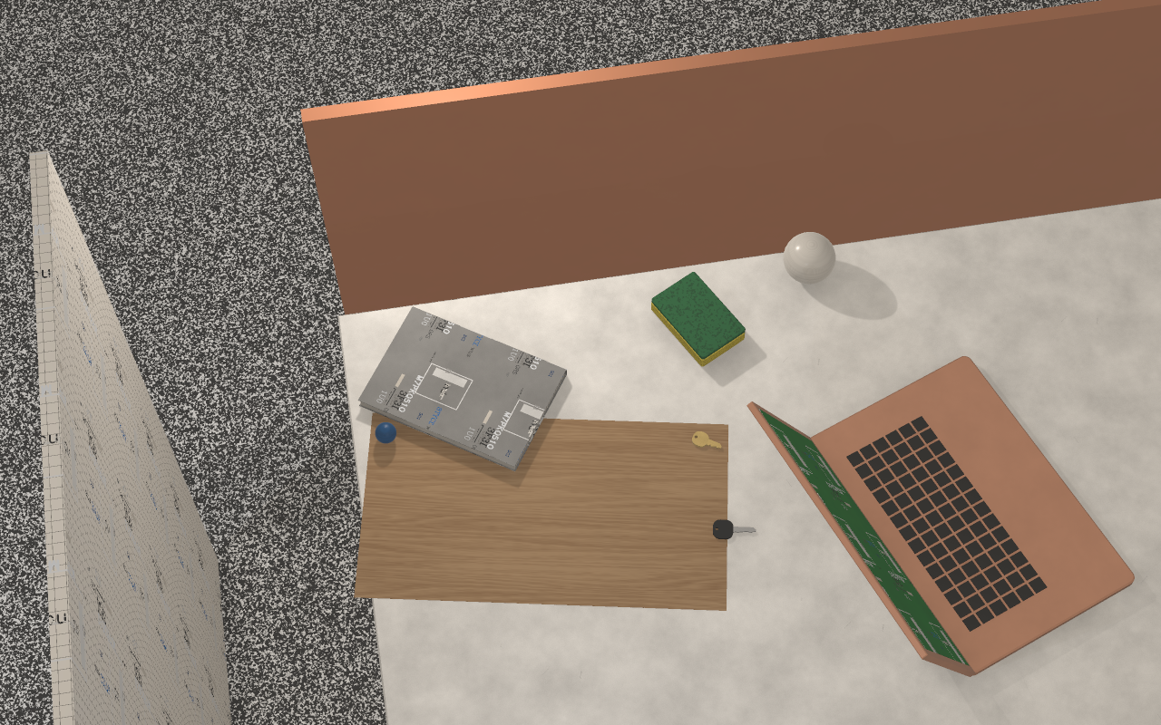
how far away is the laptop @ x=954, y=517 from the key @ x=727, y=529
In meters, please. A rough figure will do. Just the number. Answer: 0.3
If you stretched a string from the book @ x=463, y=388 straight to the surface at x=687, y=308, how long would it be, in meters? A rough figure will do. Just the number. Answer: 0.3
Relative to the camera, is the key @ x=727, y=529 farther off than the surface at x=1134, y=102? Answer: nope
I'd like the distance from the camera to the book @ x=463, y=388. In meters, please. A rough figure will do. Just the number. Answer: 2.6
At what distance from the camera does the surface at x=372, y=431 appear, in meters? A rough figure will do. Just the number. Answer: 2.6
Now find how far the surface at x=229, y=53 is from the surface at x=1000, y=658. In meters, please. A rough figure will do. Just the number. Answer: 2.0
Camera-wise, the laptop @ x=954, y=517 or the surface at x=229, y=53, which is closer? Answer: laptop @ x=954, y=517
The surface at x=297, y=394 or the surface at x=687, y=308: which one is nearer the camera? Answer: surface at x=687, y=308
